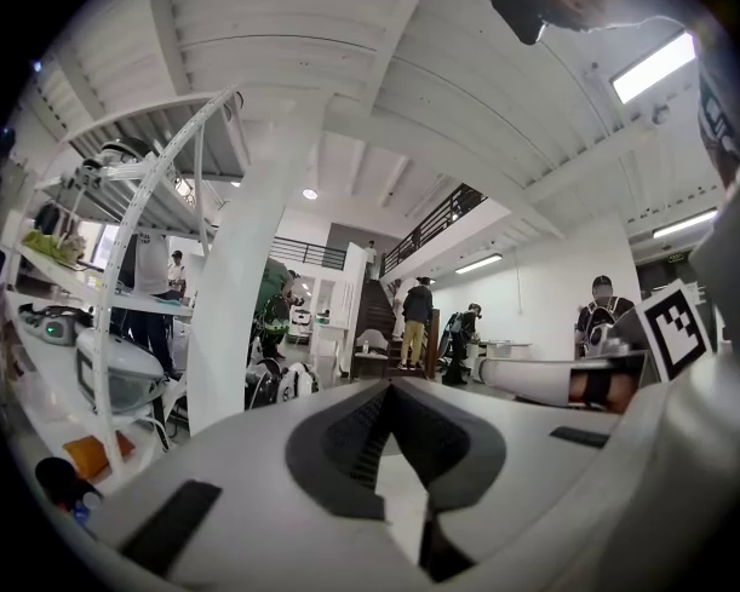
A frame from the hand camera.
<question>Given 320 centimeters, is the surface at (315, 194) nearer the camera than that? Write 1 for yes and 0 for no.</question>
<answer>0</answer>
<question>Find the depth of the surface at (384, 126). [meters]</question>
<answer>1.087 meters</answer>
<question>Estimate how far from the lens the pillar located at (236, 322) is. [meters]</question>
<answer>0.730 meters</answer>
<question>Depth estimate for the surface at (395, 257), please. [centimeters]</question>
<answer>568.2 centimeters</answer>
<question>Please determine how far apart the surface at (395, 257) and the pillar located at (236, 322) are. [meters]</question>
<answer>5.325 meters</answer>
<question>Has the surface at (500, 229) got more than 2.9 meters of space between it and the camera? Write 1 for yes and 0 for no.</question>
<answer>0</answer>
